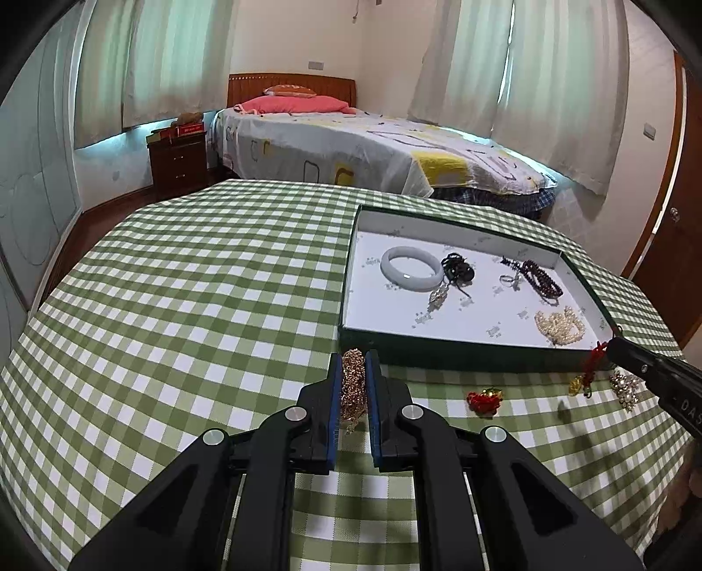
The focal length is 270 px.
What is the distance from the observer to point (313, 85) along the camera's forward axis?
6.589 ft

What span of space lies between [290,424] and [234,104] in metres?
2.489

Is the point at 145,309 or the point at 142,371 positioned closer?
the point at 142,371

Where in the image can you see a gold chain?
[353, 387]

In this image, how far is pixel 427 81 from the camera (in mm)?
1604

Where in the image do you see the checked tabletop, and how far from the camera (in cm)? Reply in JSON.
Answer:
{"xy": [198, 281], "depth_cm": 23.7}

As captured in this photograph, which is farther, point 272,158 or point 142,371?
point 272,158

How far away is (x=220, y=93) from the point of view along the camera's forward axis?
59.48 inches

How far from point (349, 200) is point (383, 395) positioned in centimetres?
38.7

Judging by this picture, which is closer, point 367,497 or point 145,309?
point 367,497

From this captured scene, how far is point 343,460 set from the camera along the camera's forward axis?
13.6 cm

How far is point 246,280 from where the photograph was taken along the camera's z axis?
248mm

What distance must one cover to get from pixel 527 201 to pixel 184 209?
1.412 m

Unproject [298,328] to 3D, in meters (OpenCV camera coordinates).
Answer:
(-0.045, 0.027, 0.211)

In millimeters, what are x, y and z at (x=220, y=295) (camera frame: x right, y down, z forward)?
(-123, 1, 226)

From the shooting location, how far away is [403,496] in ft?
0.397

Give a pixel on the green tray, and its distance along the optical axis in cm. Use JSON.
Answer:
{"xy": [439, 358], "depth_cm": 18.4}

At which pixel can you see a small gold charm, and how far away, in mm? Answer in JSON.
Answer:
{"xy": [576, 387], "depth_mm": 174}

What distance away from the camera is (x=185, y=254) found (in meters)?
0.269

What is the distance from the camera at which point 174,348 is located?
174 mm

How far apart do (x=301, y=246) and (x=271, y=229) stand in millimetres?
59
